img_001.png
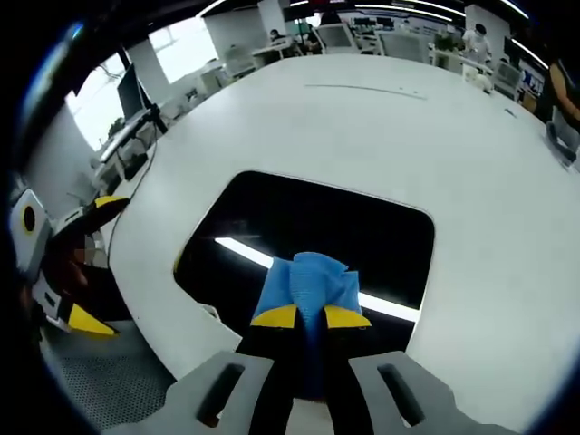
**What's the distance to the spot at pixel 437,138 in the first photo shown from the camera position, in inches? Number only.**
8.1

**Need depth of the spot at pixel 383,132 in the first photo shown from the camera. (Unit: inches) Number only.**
9.0

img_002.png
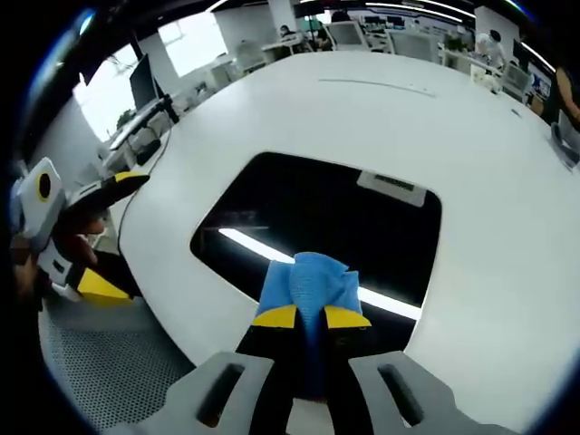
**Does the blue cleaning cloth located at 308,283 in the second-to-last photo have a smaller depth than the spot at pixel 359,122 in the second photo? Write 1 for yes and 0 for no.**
1

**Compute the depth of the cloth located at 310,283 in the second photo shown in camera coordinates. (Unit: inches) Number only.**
4.5

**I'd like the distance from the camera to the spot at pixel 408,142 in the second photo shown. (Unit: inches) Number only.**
8.1

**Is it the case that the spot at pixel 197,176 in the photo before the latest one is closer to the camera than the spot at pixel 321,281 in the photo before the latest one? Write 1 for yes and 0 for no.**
0

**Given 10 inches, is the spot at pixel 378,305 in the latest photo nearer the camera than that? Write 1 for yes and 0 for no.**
1

